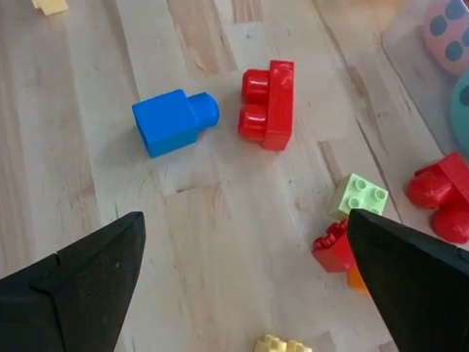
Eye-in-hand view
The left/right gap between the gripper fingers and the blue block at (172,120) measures 2 inches to the left.
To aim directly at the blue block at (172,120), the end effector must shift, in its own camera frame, up.
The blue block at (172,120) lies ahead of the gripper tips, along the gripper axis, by 5 inches.
